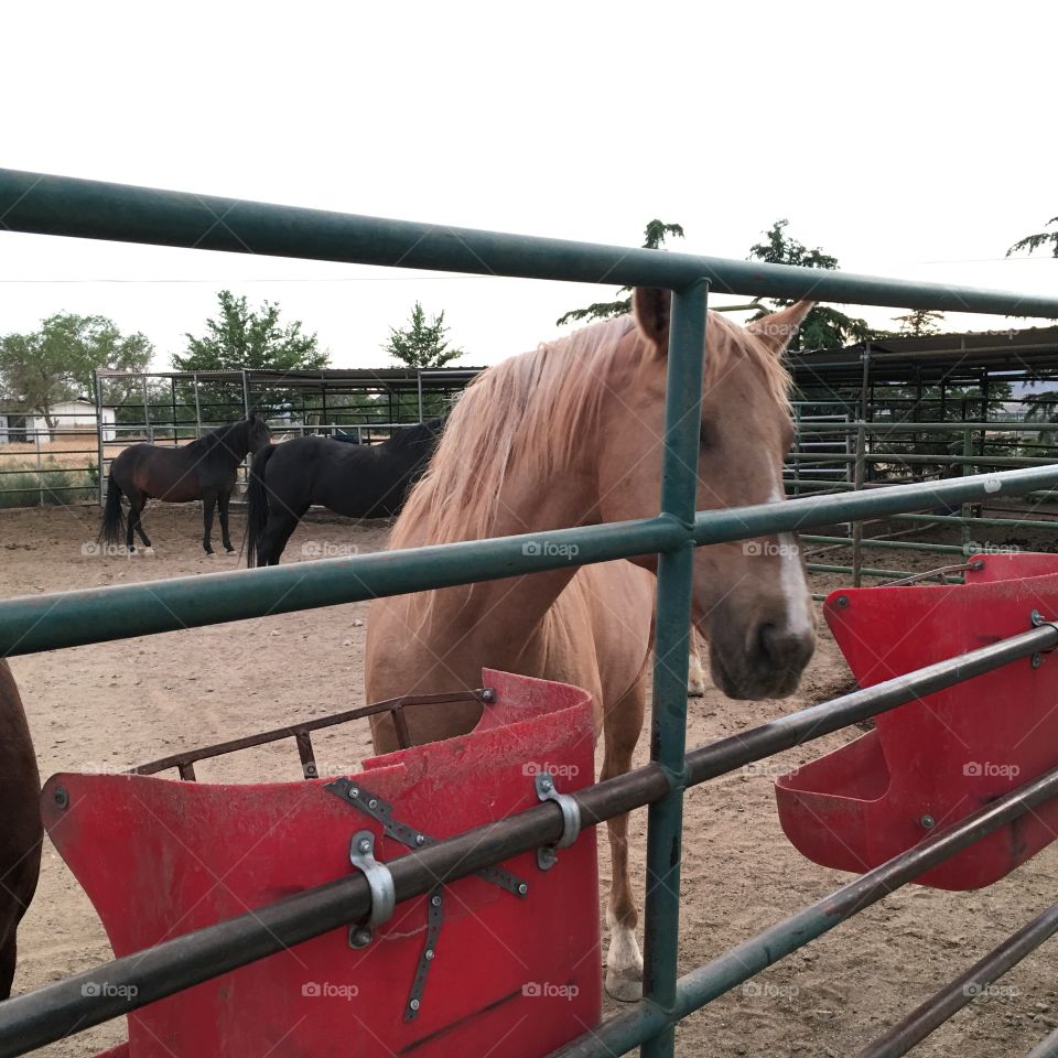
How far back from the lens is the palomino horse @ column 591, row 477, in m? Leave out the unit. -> 2.91
